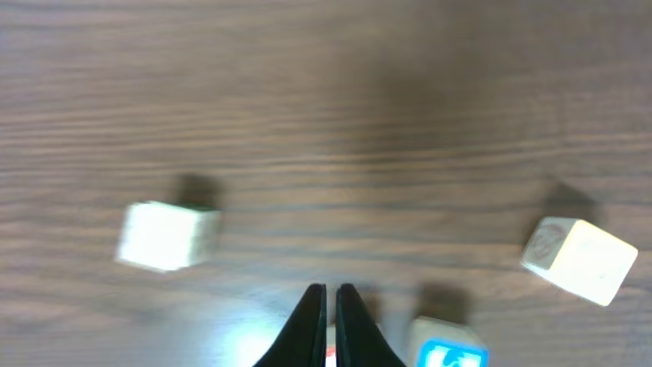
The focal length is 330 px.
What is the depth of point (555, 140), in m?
0.183
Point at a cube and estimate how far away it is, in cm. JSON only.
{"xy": [444, 343], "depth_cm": 15.2}
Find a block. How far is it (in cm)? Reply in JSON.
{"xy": [574, 254], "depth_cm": 15.1}
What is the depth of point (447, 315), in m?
0.182
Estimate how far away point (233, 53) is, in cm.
20.4
